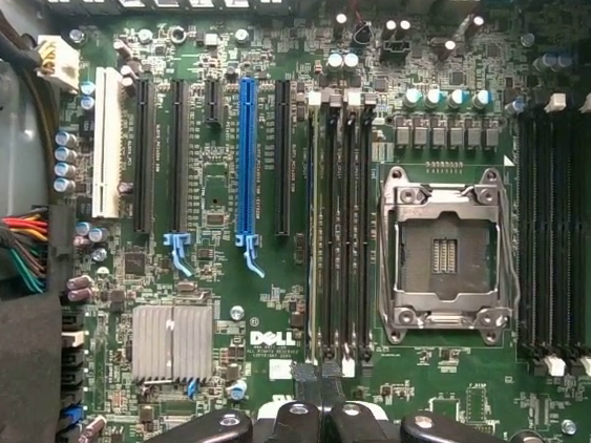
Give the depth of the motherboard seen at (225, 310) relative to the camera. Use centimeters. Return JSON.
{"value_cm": 24.5}

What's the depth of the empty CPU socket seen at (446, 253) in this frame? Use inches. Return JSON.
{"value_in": 9.5}

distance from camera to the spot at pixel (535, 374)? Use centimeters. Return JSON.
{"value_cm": 22.4}

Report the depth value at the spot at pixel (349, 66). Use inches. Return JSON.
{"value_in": 9.4}

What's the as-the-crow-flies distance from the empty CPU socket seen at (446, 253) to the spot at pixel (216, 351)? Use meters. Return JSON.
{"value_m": 0.147}

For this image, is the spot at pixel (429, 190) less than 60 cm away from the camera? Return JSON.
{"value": true}

